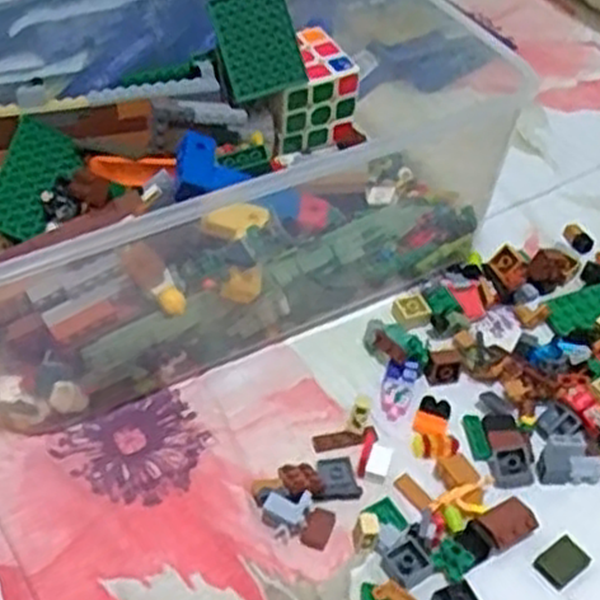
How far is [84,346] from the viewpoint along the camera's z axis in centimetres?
42.6

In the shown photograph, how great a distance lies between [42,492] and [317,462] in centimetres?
12.7

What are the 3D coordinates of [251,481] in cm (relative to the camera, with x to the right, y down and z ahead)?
(-2.3, 8.4, 39.4)

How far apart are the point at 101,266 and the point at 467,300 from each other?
0.20 metres

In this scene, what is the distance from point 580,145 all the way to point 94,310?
0.35 m

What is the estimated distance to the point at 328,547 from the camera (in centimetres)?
37.4

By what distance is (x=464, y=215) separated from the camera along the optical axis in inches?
20.07

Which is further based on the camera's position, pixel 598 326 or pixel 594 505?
pixel 598 326

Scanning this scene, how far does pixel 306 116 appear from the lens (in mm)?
555

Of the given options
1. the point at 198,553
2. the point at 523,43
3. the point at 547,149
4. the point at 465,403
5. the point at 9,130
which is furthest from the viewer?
the point at 523,43

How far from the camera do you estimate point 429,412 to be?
0.43 m

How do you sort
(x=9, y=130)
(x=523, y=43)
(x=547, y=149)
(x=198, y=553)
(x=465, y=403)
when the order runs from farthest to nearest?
(x=523, y=43) > (x=547, y=149) > (x=9, y=130) > (x=465, y=403) > (x=198, y=553)

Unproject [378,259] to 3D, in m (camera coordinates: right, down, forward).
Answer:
(0.045, -0.023, 0.491)

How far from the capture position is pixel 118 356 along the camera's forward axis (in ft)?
1.38

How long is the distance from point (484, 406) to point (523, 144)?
22.3cm

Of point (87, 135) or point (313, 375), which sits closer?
point (313, 375)

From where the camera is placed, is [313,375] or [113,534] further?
[313,375]

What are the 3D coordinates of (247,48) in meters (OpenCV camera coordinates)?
(-0.033, -0.155, 0.523)

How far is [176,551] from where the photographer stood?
37.0cm

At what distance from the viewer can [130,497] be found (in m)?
0.39

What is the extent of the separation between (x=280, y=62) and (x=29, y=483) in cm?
29.1

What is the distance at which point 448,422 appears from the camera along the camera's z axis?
1.388 feet

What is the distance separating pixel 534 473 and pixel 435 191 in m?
0.20
